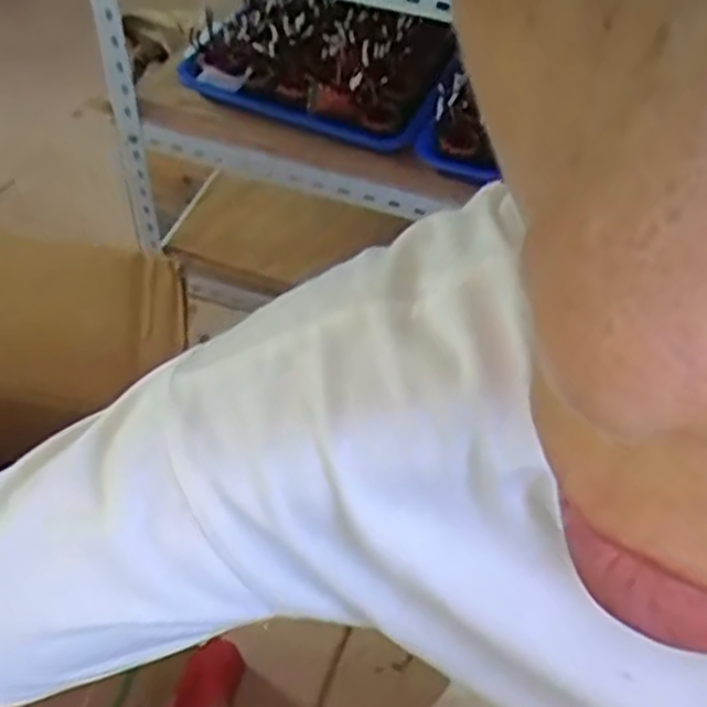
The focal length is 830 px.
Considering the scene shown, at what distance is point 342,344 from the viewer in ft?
0.745

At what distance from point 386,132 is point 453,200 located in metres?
0.089

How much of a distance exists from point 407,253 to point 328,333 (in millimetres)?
36

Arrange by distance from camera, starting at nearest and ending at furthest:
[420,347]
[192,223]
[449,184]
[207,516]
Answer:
1. [420,347]
2. [207,516]
3. [449,184]
4. [192,223]

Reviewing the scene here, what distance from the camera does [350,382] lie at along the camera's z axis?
22.3 cm

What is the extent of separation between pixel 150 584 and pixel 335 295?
4.06 inches

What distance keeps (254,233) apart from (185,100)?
0.217 m

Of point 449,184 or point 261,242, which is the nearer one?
point 449,184

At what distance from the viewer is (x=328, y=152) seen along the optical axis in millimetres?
762

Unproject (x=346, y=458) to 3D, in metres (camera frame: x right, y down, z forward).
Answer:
(-0.002, 0.028, 0.225)

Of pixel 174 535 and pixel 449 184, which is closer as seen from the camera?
pixel 174 535

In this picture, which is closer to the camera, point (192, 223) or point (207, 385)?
point (207, 385)

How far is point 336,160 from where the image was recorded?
755 millimetres

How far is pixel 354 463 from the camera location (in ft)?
0.739

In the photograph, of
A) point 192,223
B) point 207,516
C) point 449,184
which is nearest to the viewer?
point 207,516

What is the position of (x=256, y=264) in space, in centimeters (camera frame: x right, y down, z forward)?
(-11.7, -10.8, 100.4)

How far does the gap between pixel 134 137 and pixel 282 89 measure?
17.0 cm

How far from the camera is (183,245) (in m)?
0.986

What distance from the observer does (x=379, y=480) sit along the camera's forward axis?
0.228 m

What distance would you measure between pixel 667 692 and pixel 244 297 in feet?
2.452

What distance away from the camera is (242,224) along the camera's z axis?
102.1 cm

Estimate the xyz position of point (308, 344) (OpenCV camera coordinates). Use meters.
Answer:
(-0.013, -0.002, 0.234)

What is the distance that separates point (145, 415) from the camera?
0.253 metres
